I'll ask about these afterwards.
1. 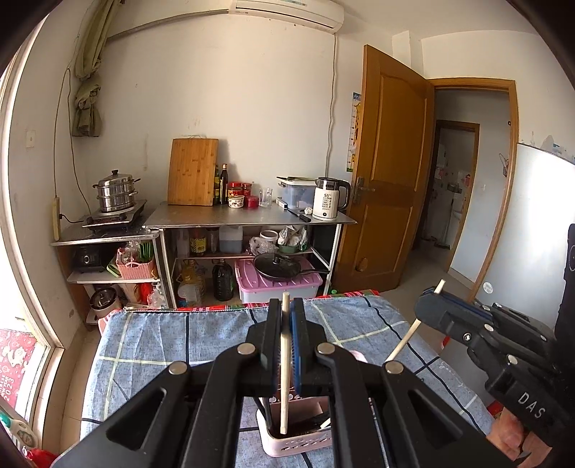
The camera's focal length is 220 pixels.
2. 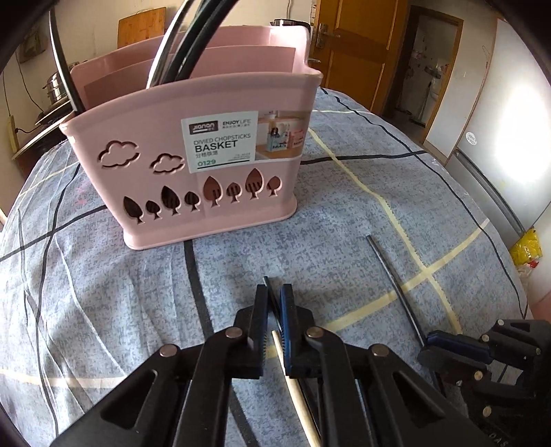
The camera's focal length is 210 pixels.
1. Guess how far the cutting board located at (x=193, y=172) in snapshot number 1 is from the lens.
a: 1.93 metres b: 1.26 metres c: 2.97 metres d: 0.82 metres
b
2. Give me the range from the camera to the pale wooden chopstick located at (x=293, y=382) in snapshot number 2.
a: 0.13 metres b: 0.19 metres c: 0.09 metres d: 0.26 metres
c
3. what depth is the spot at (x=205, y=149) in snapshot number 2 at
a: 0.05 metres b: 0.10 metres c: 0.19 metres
b
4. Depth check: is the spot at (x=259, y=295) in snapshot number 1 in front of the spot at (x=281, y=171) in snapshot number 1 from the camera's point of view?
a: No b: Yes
b
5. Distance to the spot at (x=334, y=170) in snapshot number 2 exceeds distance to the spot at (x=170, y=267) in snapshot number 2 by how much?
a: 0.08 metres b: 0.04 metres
a
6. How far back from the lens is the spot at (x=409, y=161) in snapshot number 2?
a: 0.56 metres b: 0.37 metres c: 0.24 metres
c
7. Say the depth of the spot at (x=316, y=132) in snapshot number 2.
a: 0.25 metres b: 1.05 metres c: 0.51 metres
a
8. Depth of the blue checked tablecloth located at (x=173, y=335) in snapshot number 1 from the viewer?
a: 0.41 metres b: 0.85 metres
a
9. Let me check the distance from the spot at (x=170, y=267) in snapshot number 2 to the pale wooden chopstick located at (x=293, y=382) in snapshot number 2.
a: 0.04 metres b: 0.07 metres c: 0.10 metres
c
